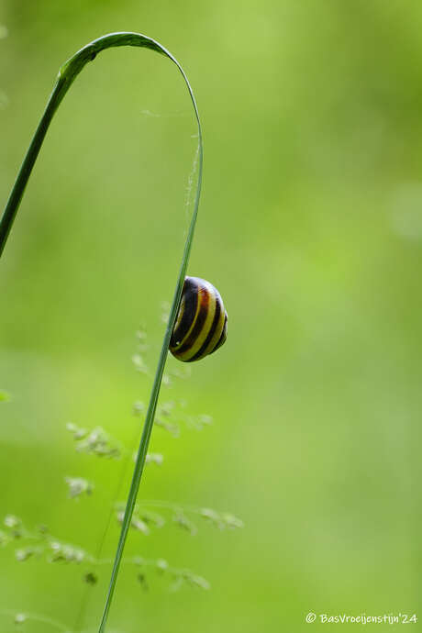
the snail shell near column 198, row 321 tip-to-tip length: 2.0cm
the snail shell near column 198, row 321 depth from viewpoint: 20.9cm
